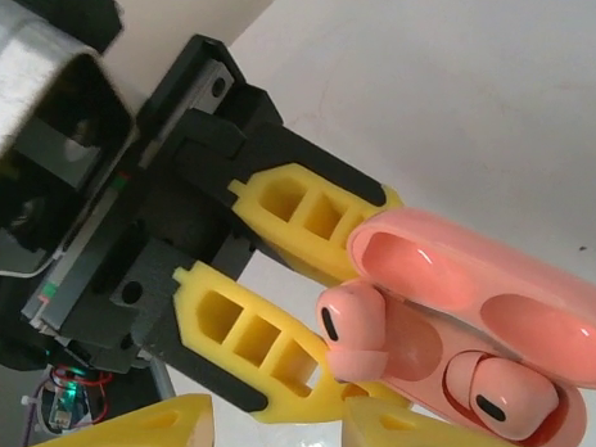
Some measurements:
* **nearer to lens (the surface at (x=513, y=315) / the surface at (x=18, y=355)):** The surface at (x=513, y=315)
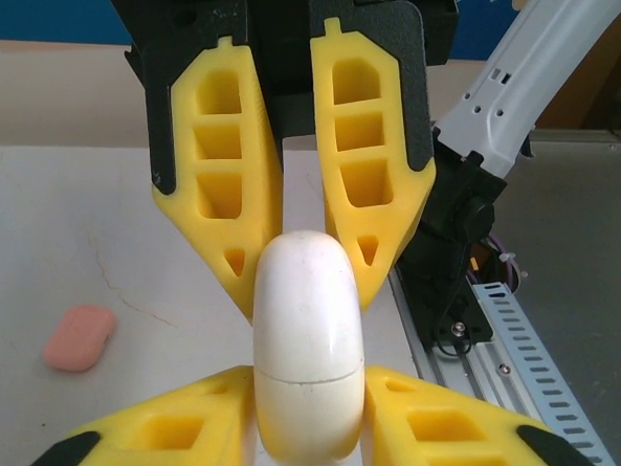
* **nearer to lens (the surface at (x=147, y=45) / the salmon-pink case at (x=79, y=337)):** The surface at (x=147, y=45)
